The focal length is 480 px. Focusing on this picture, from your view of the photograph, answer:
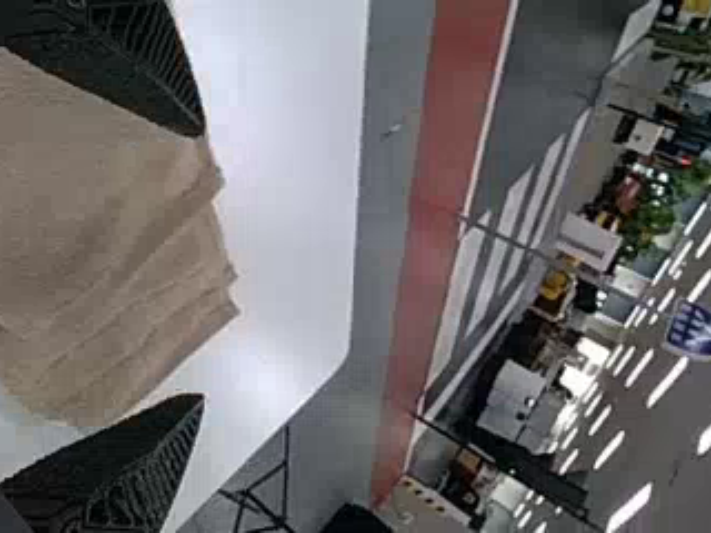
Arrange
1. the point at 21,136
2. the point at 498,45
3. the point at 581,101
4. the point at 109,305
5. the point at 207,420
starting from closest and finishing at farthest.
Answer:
the point at 21,136 → the point at 109,305 → the point at 207,420 → the point at 498,45 → the point at 581,101

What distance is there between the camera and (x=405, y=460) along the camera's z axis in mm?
5991

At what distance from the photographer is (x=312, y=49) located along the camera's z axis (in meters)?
0.394

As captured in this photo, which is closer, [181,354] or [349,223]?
[181,354]

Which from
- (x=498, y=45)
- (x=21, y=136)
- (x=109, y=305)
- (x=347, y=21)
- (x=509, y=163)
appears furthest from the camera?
(x=509, y=163)

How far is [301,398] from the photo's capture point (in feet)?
2.249

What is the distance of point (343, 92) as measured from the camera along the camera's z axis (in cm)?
44.9

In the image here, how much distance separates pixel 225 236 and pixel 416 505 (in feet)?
21.440

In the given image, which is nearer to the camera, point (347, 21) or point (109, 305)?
point (109, 305)

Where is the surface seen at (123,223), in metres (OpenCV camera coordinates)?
(-0.143, -0.027, 0.311)

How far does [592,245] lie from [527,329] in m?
2.153

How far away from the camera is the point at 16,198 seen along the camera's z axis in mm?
258

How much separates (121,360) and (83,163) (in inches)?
5.70

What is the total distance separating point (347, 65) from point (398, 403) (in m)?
4.427

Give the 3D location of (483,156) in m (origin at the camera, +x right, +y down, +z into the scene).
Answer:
(0.942, -0.807, 3.456)

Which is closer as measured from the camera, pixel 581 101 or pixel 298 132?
pixel 298 132

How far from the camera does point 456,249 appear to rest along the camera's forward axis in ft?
12.841

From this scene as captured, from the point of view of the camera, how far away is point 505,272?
576.4cm

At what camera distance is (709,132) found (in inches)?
203.40

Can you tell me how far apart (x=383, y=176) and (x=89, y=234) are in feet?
7.139

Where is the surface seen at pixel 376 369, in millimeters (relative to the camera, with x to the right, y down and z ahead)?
(171, 791, 3694)

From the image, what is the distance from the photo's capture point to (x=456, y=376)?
620.3 centimetres

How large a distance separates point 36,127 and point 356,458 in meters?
4.471
